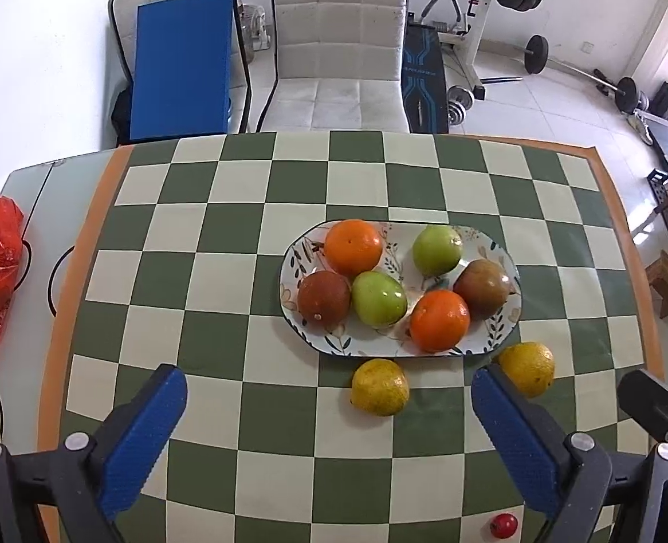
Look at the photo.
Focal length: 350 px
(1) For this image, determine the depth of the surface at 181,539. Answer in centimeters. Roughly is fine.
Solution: 27 cm.
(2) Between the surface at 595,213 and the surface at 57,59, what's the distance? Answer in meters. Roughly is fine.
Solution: 1.19 m.
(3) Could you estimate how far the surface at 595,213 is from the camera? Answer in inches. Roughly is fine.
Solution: 18 in.
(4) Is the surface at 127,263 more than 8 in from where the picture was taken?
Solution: Yes.
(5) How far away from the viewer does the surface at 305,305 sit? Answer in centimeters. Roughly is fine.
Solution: 33 cm.
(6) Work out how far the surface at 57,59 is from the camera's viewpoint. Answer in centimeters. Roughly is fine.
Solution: 54 cm.
